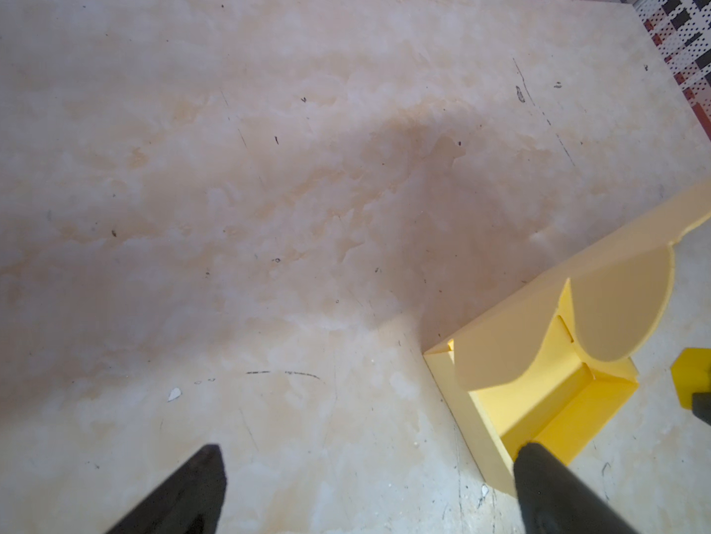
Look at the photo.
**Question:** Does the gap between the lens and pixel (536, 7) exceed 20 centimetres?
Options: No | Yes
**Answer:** Yes

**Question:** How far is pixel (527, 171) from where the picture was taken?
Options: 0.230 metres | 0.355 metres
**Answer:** 0.355 metres

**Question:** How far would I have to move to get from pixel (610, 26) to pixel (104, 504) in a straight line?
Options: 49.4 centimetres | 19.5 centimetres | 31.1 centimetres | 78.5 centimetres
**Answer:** 78.5 centimetres

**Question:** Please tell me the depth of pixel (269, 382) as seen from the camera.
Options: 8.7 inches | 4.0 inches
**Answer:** 8.7 inches

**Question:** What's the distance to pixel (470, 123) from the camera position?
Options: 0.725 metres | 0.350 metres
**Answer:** 0.350 metres

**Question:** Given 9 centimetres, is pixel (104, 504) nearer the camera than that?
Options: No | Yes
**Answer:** No

